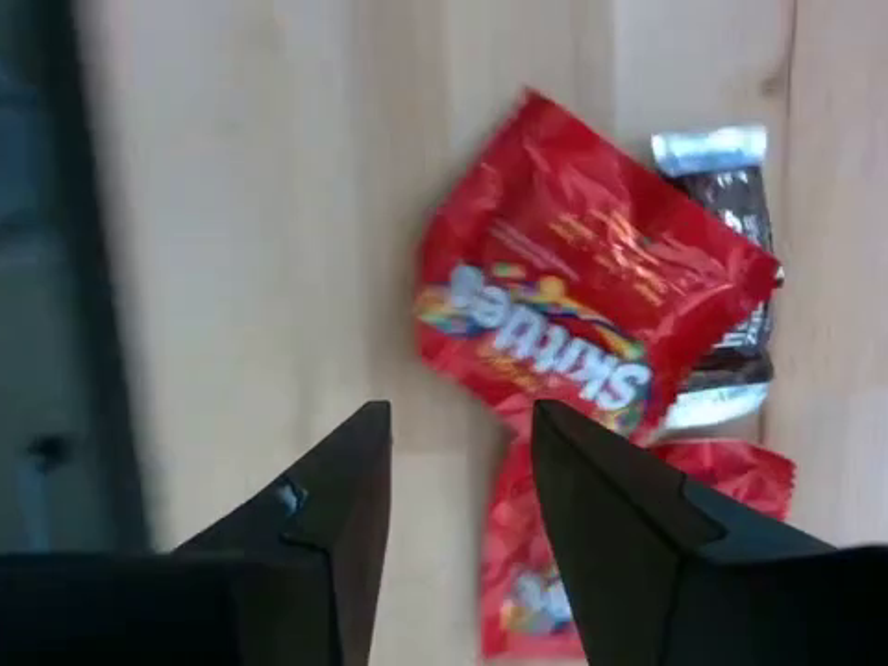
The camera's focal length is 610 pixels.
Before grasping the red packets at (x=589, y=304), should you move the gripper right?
yes
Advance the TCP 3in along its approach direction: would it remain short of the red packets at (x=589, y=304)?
no
